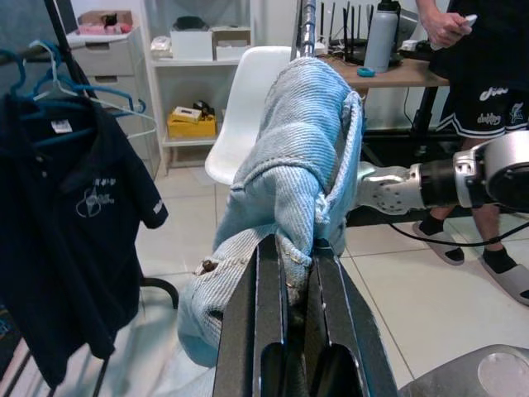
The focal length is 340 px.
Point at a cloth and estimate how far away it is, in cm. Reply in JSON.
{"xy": [76, 198], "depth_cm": 68.3}
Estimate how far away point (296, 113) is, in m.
0.117
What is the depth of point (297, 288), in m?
0.086
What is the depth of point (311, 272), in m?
0.085
